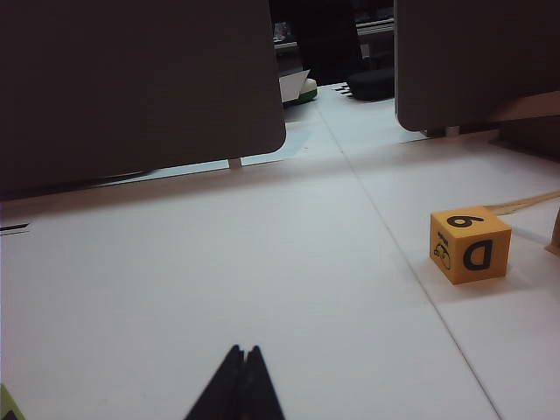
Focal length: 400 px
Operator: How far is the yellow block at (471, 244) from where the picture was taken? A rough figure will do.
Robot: 35cm or so.
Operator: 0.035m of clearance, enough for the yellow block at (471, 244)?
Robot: no
